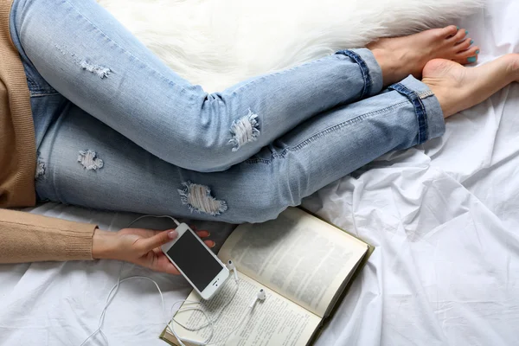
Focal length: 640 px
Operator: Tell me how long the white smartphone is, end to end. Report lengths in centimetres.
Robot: 12.6
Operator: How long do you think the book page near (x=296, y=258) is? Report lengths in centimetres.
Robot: 22.2
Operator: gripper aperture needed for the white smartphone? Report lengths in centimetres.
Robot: 6.2
